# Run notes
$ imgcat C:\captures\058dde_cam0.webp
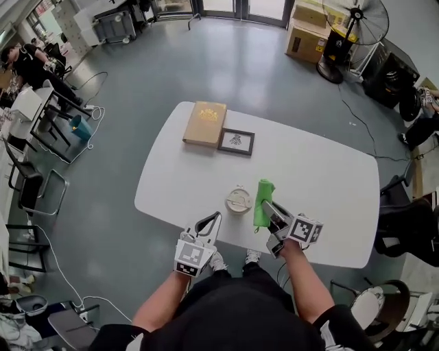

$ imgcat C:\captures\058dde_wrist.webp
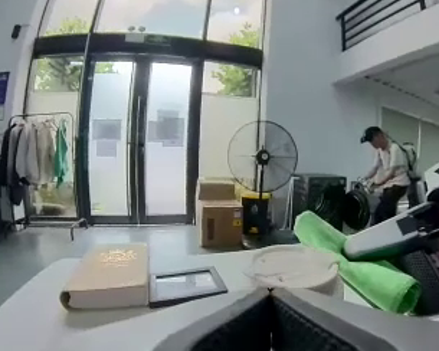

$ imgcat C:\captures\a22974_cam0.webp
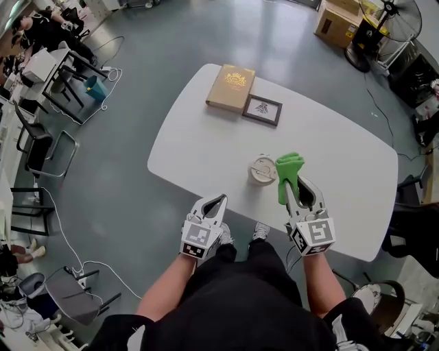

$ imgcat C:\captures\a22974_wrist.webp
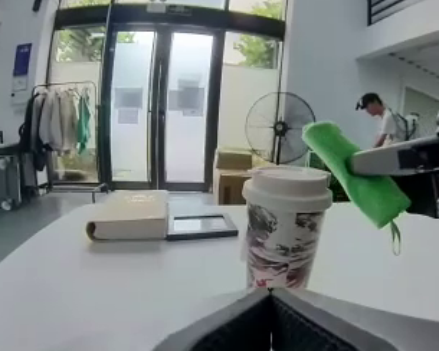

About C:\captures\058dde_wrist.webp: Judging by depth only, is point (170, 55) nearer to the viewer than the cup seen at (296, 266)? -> No.
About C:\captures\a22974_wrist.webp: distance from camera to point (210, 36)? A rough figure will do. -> Point (210, 36) sits about 10ft away.
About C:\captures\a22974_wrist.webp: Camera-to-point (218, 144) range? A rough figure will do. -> 11ft.
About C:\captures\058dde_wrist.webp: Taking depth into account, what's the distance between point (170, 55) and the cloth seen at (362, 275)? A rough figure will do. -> I get 11ft.
